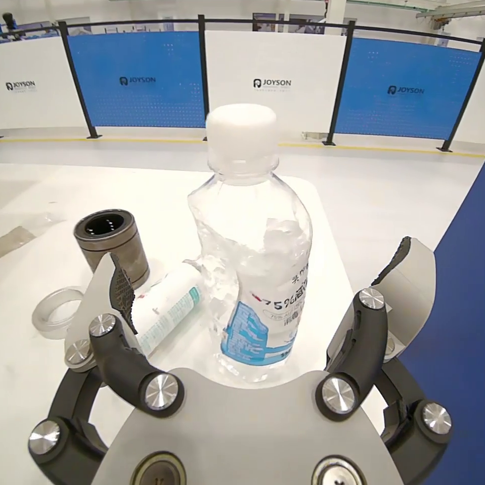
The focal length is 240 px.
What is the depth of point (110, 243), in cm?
20.6
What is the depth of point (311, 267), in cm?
27.6
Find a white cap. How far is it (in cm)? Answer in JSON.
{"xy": [240, 132], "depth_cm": 9.7}
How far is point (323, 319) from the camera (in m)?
0.222
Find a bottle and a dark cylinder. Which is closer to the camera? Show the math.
Bottle: at (158, 310), depth ~ 18.4 cm
Dark cylinder: at (117, 232), depth ~ 20.9 cm
Comparison: 18.4 < 20.9
Closer: bottle
